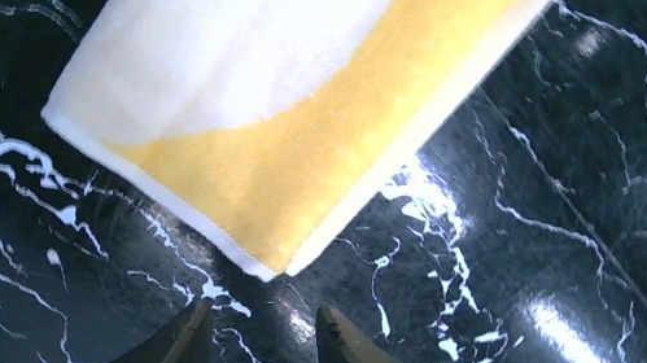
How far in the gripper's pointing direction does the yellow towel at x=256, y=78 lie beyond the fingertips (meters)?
Still 0.084 m.

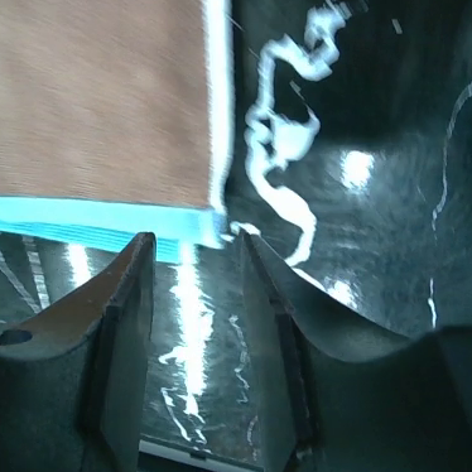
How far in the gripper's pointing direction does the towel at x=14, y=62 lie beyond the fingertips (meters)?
Still 0.067 m.

